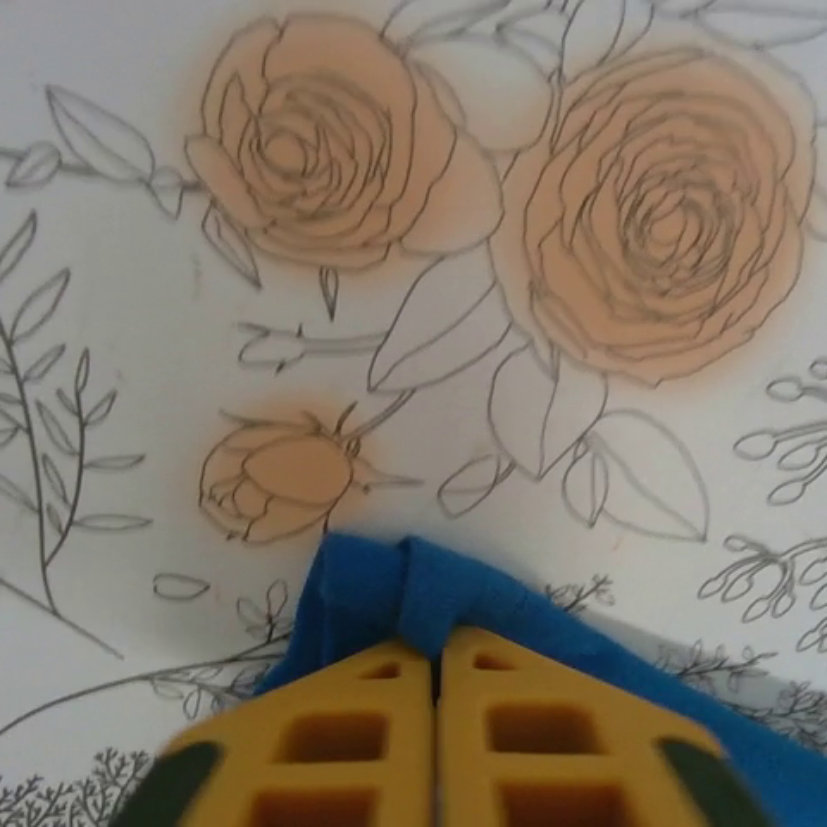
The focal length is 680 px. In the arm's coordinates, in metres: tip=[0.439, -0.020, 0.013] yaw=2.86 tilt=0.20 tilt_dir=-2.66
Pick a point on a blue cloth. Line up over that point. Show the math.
Blue cloth: at (371, 593)
Where the gripper would land: (437, 666)
Offset right in the image ≈ -0.009 m
Offset up in the image ≈ 0.012 m
Image right, in the arm's axes = (cos(yaw), sin(yaw)) = (cos(2.86), sin(2.86)) = (-0.961, 0.278)
Image up, in the arm's axes = (-sin(yaw), cos(yaw)) = (-0.278, -0.961)
Move = offset right × image right + offset up × image up = -0.009 × (-0.961, 0.278) + 0.012 × (-0.278, -0.961) = (0.005, -0.014) m
New position = tip + move = (0.439, -0.020) + (0.005, -0.014) = (0.444, -0.034) m
Length of the move = √(0.005² + (-0.014)²) = 0.015 m
Already lined up (within 0.02 m)? 0.015 < 0.02, so yes
